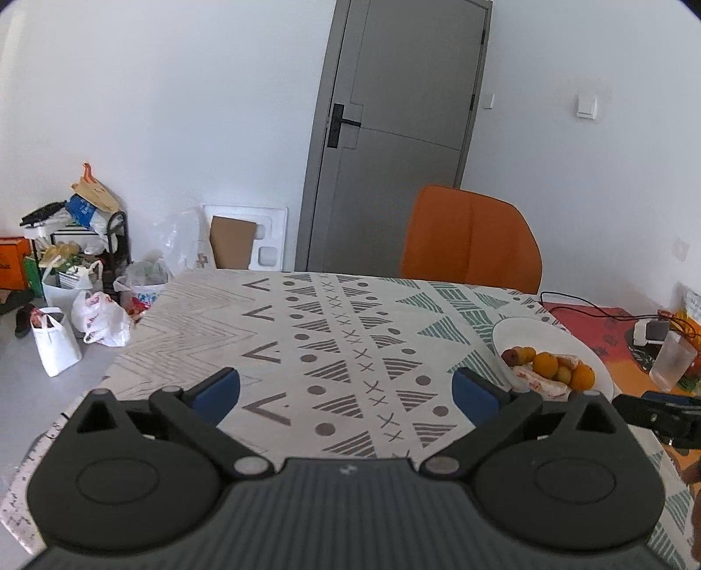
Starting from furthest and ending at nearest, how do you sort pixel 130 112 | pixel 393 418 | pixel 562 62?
pixel 130 112, pixel 562 62, pixel 393 418

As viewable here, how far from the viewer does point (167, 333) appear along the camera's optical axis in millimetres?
350

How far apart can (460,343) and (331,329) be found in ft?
0.588

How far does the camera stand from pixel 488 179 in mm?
1489

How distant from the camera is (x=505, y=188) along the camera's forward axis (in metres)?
1.365

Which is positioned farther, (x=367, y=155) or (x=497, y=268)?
(x=367, y=155)

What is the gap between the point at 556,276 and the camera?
1064mm

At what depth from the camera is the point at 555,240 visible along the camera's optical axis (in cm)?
106.8

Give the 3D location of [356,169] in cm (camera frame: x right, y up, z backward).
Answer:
(4.0, 64.7, -161.3)

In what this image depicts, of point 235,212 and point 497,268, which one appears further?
point 235,212

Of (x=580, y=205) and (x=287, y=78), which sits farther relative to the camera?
(x=287, y=78)

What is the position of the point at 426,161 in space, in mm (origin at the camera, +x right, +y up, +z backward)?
(426, 728, -1658)

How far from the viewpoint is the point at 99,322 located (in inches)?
43.42

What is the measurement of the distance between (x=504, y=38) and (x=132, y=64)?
6.415ft

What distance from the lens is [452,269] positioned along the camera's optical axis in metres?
0.858

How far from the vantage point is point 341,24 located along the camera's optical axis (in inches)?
47.93

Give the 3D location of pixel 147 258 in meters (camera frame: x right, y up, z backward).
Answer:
(-1.091, 0.197, -1.531)

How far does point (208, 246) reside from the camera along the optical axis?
4.976ft

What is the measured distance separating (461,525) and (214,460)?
51mm

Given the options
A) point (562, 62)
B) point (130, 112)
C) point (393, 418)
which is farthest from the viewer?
point (130, 112)

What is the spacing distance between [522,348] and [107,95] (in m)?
1.999

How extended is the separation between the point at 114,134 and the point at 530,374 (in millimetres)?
1941

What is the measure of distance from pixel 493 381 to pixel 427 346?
0.099 metres
